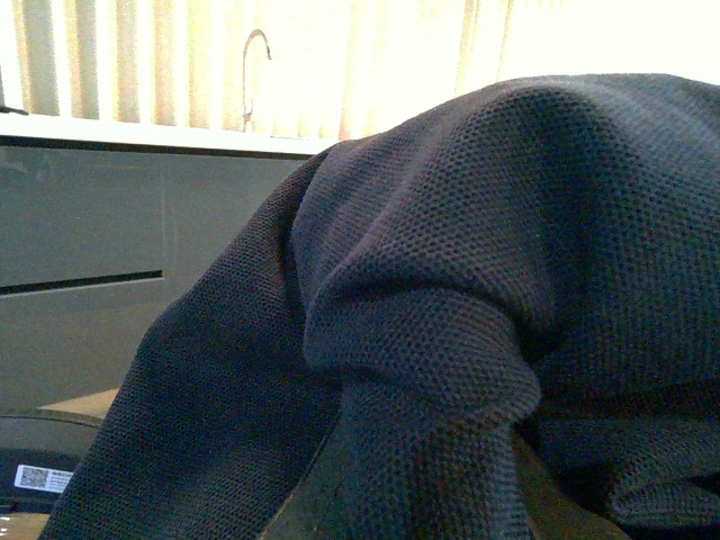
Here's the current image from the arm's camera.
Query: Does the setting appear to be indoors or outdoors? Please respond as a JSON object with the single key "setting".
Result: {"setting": "indoors"}
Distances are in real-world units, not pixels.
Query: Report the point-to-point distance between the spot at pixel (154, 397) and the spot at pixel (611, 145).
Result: 10.4 cm
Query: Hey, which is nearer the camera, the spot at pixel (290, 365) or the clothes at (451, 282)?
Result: the clothes at (451, 282)
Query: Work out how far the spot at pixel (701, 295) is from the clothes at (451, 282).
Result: 3.6 cm
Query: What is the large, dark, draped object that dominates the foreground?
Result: It is a piece of dark blue fabric, possibly a garment.
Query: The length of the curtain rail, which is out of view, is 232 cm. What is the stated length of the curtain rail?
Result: The stated length of the curtain rail is 232 cm.
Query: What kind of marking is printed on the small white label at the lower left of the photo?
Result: The label bears a square, QR-style code with some small print beside it.
